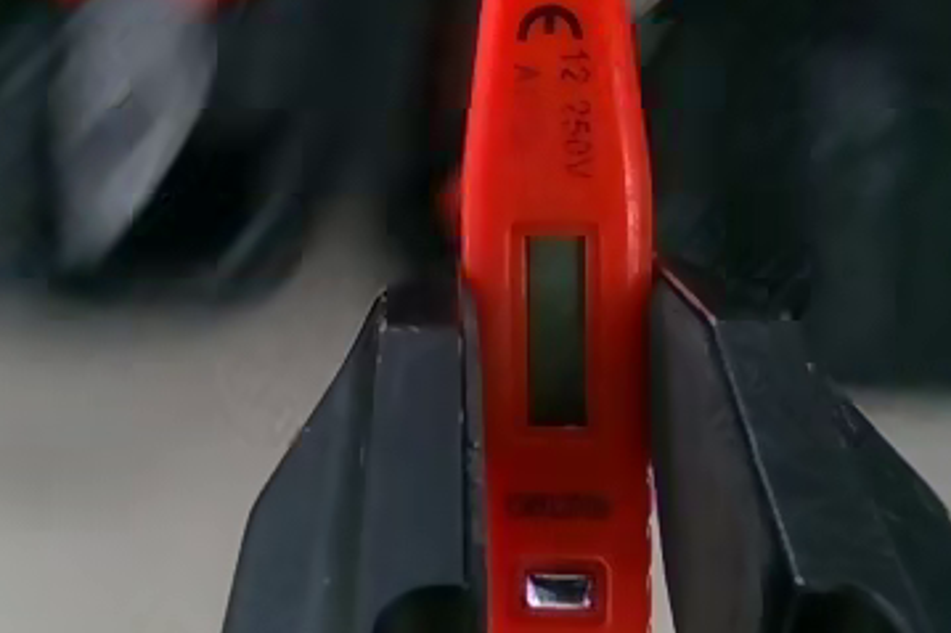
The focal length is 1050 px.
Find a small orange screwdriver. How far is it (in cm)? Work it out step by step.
Position in the image: (554, 266)
Endpoints: (464, 203), (650, 203)
Apparent span = 650 - 464 = 186 px
Real span: about 1.6 cm
Distance from the camera = focal length * real span / apparent span = 1050 * 1.6 / 186 = 9.0 cm
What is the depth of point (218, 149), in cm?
17.7
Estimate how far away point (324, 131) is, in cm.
17.7
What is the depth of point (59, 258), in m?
0.176
